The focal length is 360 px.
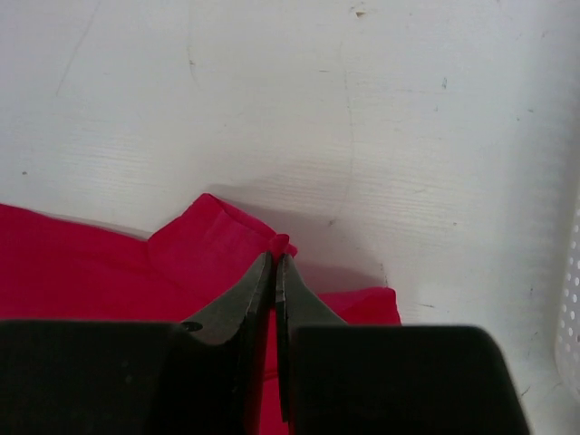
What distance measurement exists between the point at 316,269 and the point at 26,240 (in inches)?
9.97

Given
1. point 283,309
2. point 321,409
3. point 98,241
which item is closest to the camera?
point 321,409

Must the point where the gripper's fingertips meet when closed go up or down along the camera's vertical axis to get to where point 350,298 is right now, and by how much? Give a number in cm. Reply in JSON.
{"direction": "down", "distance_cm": 3.9}

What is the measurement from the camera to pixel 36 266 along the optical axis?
1.011ft

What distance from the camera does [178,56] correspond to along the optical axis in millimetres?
280

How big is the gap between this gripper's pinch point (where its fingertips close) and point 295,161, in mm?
141

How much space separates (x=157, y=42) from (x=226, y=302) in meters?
0.266

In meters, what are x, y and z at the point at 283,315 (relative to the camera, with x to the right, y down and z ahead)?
(-0.002, 0.022, 0.085)

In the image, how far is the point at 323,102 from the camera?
0.882ft

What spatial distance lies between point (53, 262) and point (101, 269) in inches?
1.86

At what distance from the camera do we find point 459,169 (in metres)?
0.261

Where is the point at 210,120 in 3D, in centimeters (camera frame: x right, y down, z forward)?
(-6.3, -8.1, 28.0)

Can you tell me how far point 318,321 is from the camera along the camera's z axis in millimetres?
79

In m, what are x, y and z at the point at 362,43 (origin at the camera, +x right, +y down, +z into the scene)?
(0.053, -0.133, 0.262)

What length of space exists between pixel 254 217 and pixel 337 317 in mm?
197

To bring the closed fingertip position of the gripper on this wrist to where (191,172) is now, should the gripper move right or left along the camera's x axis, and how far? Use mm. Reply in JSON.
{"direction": "left", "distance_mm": 73}

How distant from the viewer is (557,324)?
250 mm

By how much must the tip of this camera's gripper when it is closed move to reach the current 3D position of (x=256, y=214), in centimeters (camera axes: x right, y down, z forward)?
(-2.0, -2.3, 13.2)

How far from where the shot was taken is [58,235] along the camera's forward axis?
11.92 inches

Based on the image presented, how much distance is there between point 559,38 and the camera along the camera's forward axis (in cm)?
24.6

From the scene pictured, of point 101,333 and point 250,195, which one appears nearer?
point 101,333

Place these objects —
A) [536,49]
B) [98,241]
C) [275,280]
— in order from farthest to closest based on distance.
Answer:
1. [98,241]
2. [536,49]
3. [275,280]

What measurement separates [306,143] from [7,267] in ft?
0.923

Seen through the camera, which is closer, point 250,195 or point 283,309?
point 283,309

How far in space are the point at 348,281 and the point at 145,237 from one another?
17.0 centimetres

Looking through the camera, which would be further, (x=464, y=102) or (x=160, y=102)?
(x=160, y=102)

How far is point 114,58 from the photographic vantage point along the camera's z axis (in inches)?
11.26
